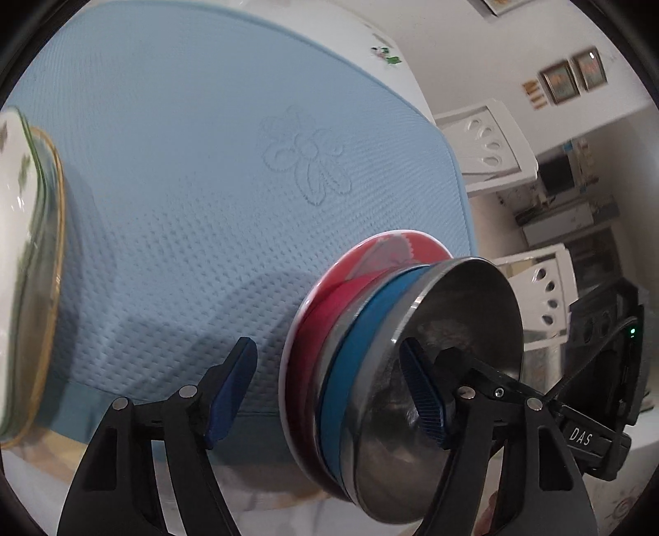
> I want to know how far the steel bowl at pixel (453,330) is from the blue bowl at pixel (351,364). Roughly is fine. Reply in plain English.
The blue bowl at pixel (351,364) lies at a distance from the steel bowl at pixel (453,330) of about 4 inches.
> Which object, pixel (255,298) or pixel (472,313), has more distance to the camera? Reply in plain English.
Between pixel (255,298) and pixel (472,313), the object deeper in the scene is pixel (255,298).
> Depth estimate for the steel bowl at pixel (453,330), please. Roughly is fine. Reply in plain English.
By my estimate, the steel bowl at pixel (453,330) is 5 inches from the camera.
> Pixel (446,135) vs the blue bowl at pixel (351,364): is the first one nearer the camera? Reply YES or NO.
NO.
> distance pixel (472,313) and pixel (255,298)
Roughly is fine. Reply in plain English.
As the crow flies, pixel (472,313) to pixel (255,298) is 5 inches.
> Of the two, pixel (299,164) and pixel (234,397), which one is farther back? Reply in plain English.
Ranking pixel (299,164) and pixel (234,397) by depth, the farther comes out as pixel (299,164).
